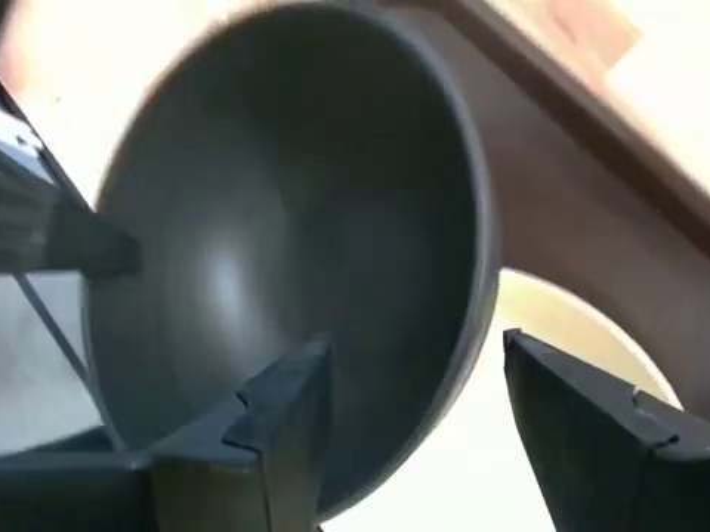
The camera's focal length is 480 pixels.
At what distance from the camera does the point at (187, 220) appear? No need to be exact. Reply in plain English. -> From the lens, the point at (187, 220) is about 8 in away.
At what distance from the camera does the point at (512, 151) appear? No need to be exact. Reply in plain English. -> From the lens, the point at (512, 151) is about 11 in away.
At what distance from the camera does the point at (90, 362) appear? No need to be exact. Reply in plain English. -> From the lens, the point at (90, 362) is about 7 in away.
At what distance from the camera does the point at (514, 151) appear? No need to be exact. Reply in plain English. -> From the lens, the point at (514, 151) is about 11 in away.
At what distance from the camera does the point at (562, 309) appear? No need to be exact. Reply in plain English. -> From the lens, the point at (562, 309) is about 10 in away.
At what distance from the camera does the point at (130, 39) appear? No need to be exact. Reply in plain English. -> From the lens, the point at (130, 39) is about 17 in away.
